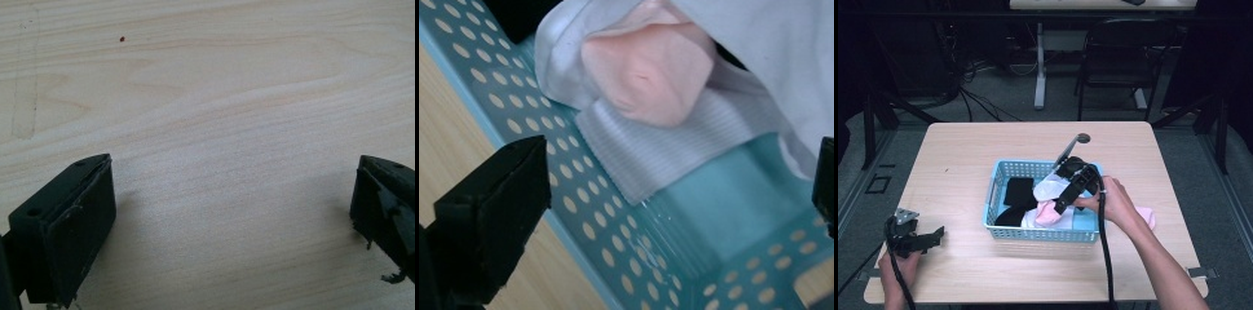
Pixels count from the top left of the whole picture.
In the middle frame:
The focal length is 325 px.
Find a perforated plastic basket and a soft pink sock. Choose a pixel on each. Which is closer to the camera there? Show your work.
Perforated plastic basket: at (562, 177), depth ≈ 16.0 cm
Soft pink sock: at (645, 74), depth ≈ 18.3 cm
Compare the depths: 16.0 < 18.3
Answer: perforated plastic basket
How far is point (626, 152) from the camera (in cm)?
20.2
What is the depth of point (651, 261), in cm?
18.2
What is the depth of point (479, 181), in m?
0.067
